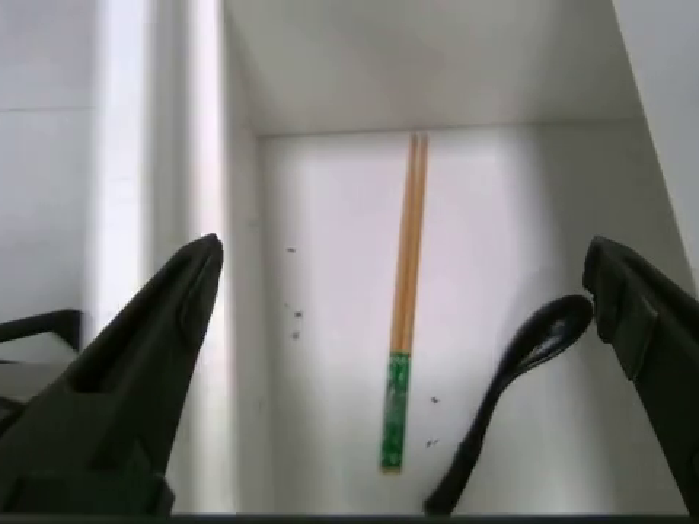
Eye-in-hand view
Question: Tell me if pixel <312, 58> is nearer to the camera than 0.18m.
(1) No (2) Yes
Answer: (1)

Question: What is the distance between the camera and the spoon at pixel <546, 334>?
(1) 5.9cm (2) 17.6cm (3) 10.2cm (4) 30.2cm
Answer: (4)

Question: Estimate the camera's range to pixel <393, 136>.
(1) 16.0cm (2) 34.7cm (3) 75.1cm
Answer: (2)

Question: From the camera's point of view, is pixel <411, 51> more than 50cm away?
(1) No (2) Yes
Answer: (1)

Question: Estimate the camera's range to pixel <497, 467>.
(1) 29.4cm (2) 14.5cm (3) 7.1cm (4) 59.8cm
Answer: (1)

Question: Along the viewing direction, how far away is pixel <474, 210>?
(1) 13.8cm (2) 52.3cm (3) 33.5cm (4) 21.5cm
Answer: (3)

